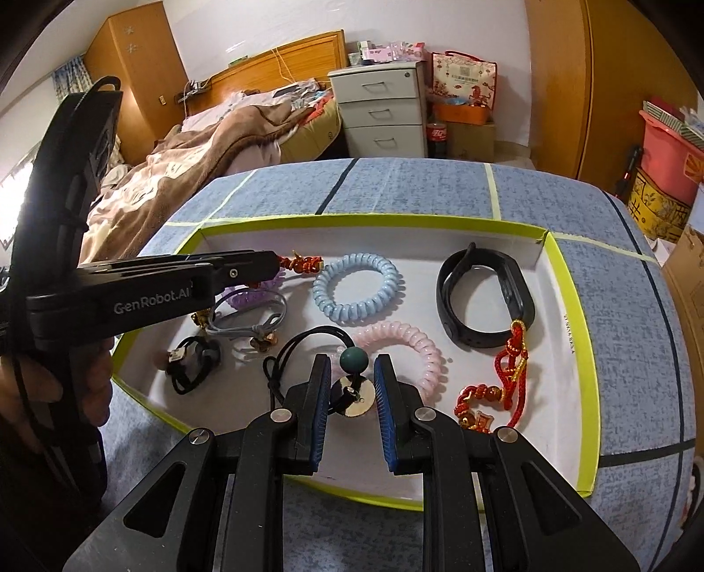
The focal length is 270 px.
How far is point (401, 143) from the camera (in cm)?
112.9
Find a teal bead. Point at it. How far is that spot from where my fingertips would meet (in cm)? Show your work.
Where the fingertips would meet: pixel (352, 370), depth ≈ 12.9 cm
Teal bead: pixel (353, 360), depth ≈ 12.0 cm
Forward = object depth - fingertip depth = 12.0 - 12.9 = -0.9 cm
Right of the fingertips ≈ 0.0 cm
Down from the fingertips ≈ -0.7 cm
Total distance = √(forward² + right² + down²) = √((-0.9)² + 0.0² + (-0.7)²) = 1.1 cm
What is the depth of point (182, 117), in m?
1.554
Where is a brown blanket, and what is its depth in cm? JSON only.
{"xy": [130, 213], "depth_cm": 56.4}
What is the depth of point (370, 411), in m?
0.122
